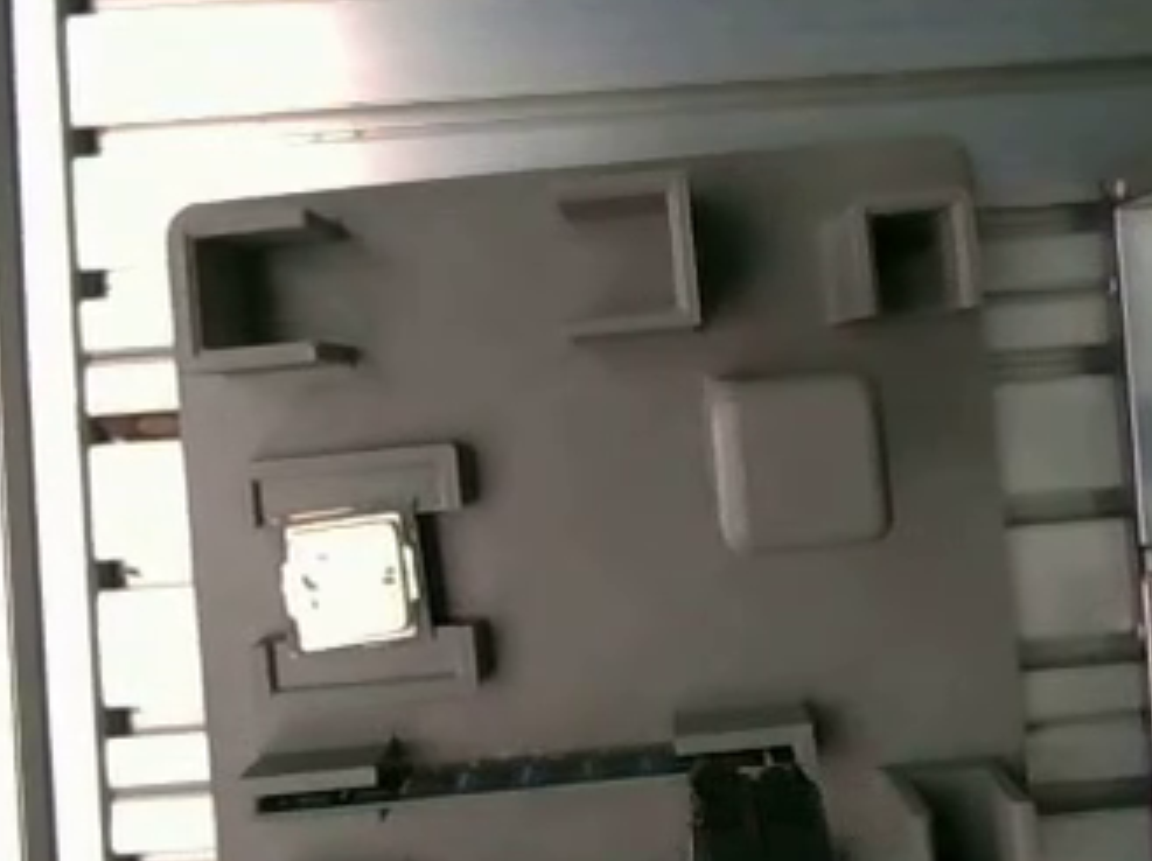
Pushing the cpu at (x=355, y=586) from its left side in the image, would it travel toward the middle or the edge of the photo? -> The middle
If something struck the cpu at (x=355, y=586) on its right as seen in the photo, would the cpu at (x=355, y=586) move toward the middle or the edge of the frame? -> The edge
